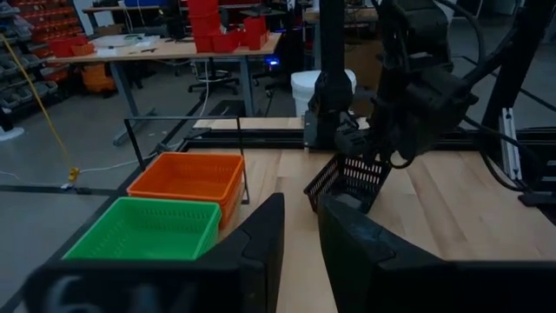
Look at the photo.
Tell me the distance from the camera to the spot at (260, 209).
Around 0.09 m
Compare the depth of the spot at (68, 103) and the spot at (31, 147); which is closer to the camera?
The spot at (31, 147)
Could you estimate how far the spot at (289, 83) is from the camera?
Around 3.63 m
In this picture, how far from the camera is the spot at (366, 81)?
Around 2.33 m
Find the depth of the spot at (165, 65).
Around 4.91 m
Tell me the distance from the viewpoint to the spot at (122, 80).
Around 2.72 m
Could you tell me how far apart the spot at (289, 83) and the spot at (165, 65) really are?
Around 2.58 m
